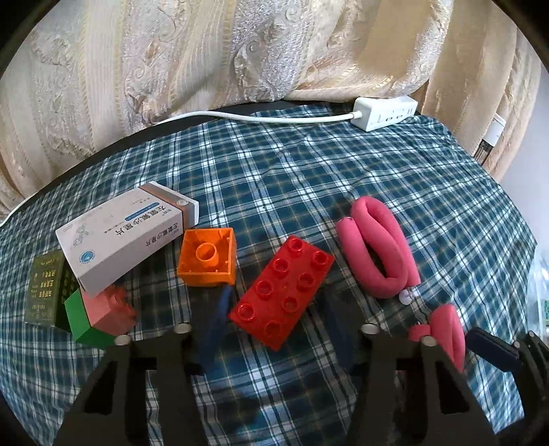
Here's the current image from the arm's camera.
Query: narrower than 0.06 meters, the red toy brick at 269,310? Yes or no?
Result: Yes
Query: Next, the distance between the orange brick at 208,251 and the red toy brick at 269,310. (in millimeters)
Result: 50 millimeters
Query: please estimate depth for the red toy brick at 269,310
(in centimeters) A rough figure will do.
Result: 10 centimeters
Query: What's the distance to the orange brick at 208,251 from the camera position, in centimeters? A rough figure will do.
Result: 12 centimeters
